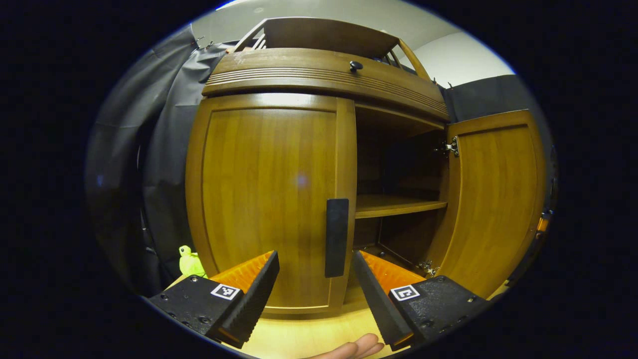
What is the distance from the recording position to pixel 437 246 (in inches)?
12.39

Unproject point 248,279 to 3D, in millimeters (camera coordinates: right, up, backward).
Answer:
(-51, -81, -87)

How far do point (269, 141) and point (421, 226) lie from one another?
1.611ft

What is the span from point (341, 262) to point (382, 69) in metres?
0.437

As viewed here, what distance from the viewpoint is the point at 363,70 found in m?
0.239

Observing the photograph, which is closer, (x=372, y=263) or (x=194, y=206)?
(x=372, y=263)

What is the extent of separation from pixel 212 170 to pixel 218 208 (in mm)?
65

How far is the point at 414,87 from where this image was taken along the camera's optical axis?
0.260m

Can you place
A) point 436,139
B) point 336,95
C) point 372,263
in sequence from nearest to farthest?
point 372,263 → point 336,95 → point 436,139

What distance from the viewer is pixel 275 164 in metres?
0.221

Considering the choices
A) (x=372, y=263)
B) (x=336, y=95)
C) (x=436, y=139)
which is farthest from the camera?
(x=436, y=139)

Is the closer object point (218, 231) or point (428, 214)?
point (218, 231)

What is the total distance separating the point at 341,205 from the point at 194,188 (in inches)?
8.71

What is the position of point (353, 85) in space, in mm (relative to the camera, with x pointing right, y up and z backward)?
(63, 196, -232)

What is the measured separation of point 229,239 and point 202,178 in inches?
4.56

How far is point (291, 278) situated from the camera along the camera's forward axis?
0.228m

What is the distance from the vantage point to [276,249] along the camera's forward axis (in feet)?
0.730

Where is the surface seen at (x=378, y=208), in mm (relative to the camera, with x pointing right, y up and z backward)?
(107, -54, -268)

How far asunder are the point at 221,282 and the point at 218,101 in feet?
0.928

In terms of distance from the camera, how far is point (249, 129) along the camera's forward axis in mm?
212

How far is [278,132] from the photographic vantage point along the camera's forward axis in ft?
0.722

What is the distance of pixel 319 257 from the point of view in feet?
0.768
